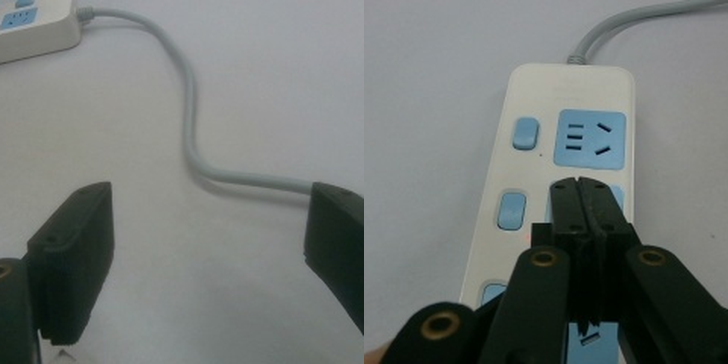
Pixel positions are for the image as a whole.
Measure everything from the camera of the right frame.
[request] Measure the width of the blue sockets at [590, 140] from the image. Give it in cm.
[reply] About 3.4 centimeters across.
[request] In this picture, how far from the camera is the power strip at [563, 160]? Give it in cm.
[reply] I'd say 16.1 centimeters.
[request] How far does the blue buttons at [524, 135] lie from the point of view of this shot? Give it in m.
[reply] 0.168 meters from the camera.
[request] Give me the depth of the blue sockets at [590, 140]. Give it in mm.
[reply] Maybe 165 millimeters.
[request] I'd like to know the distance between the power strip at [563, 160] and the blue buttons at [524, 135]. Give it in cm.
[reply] My estimate is 2.4 centimeters.
